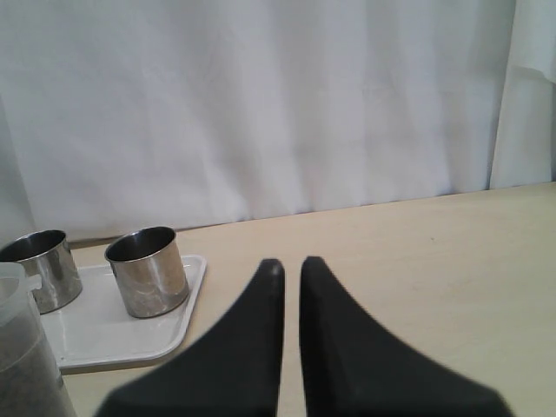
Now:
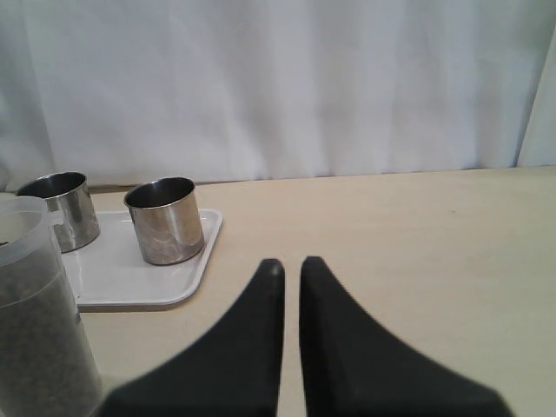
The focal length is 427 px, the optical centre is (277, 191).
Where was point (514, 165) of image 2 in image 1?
[487, 188]
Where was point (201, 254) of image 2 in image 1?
[186, 303]
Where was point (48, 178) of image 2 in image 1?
[27, 238]
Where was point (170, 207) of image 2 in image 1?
[152, 257]
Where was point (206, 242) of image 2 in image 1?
[190, 290]
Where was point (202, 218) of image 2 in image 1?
[186, 265]
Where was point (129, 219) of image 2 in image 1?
[110, 273]
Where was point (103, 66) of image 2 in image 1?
[79, 122]
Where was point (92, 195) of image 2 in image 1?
[73, 251]
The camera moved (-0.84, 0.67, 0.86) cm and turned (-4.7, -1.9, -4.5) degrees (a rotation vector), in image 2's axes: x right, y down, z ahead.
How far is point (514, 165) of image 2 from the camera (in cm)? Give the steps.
Match in image 1: (487, 188)
Lens distortion: small
Corrected for the turn = (487, 188) rotated by (4.7, 1.9, 4.5) degrees = (506, 170)
Shift in x = 506 - 514 = -8 px, too small to triangulate
Depth ≈ 72.5 cm
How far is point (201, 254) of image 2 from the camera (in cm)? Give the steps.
Match in image 1: (186, 303)
Lens distortion: small
Corrected for the turn = (186, 303) rotated by (4.7, 1.9, 4.5) degrees = (195, 259)
Shift in x = 195 - 201 = -6 px, too small to triangulate
Depth ≈ 53.2 cm
